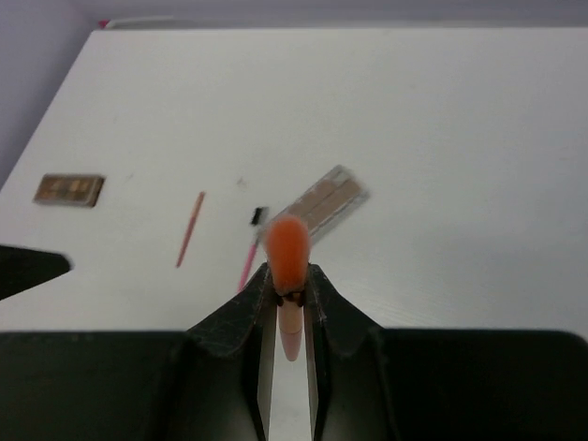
| extra camera distance the surface at <75, 157> compared to the surface at <390, 82> | 15.2 centimetres |
| the surface at <366, 227> depth estimate | 40.0 centimetres |
| camera depth of the surface at <320, 340> | 7.5 centimetres |
